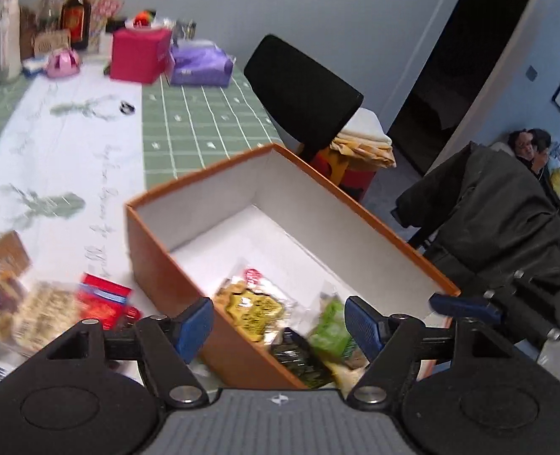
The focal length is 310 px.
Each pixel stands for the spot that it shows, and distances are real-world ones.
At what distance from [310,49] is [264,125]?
60.4cm

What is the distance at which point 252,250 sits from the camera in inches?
16.36

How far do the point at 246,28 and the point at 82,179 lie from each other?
31.38 inches

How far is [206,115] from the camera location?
2.015 feet

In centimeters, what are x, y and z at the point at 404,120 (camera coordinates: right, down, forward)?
(126.9, -109.8, 290.7)

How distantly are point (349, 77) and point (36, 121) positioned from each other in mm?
1138

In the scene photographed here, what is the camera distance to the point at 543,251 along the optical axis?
512 mm

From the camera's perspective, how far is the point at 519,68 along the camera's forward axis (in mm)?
1466

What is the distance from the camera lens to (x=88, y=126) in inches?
18.93

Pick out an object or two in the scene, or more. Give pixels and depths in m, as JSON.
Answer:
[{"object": "red box", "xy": [139, 53], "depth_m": 0.578}, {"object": "orange box", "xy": [160, 250], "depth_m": 0.239}, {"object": "purple tissue pack", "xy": [200, 63], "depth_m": 0.655}, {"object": "dark coat", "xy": [496, 208], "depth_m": 0.571}, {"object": "yellow cracker pack", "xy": [250, 309], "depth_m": 0.321}, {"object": "green-and-white tablecloth", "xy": [67, 145], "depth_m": 0.434}]

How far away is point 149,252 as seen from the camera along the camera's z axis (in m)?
0.258

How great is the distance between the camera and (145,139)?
50.5 centimetres

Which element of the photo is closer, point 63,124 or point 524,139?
point 63,124

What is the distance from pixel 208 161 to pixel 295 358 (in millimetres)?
354

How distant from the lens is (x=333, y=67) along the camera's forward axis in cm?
112.4

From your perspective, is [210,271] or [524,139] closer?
[210,271]

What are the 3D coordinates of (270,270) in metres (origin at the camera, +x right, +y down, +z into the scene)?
(-0.013, 0.055, 0.404)

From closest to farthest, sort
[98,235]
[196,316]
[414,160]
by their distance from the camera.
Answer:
1. [196,316]
2. [98,235]
3. [414,160]
